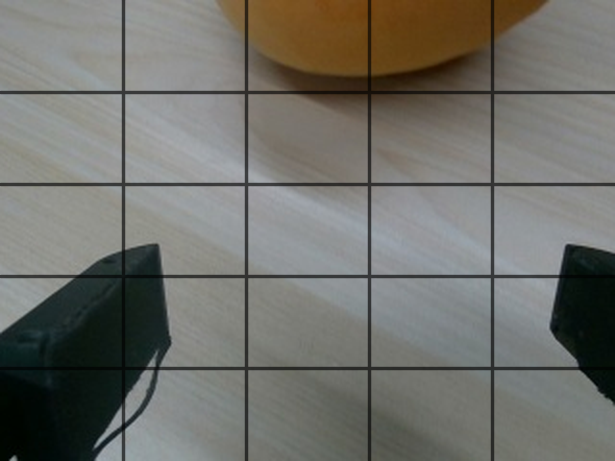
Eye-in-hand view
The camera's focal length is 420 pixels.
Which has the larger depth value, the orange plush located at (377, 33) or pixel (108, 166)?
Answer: pixel (108, 166)
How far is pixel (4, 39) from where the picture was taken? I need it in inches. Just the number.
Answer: 8.4
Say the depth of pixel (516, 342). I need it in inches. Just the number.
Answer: 5.7
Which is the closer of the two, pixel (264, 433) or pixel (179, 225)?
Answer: pixel (264, 433)
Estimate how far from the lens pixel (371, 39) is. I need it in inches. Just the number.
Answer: 5.9
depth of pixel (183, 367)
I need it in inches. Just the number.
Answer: 5.7
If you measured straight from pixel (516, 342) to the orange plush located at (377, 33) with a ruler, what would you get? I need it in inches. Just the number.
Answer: 4.8
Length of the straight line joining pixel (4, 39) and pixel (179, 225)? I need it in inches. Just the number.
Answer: 5.8
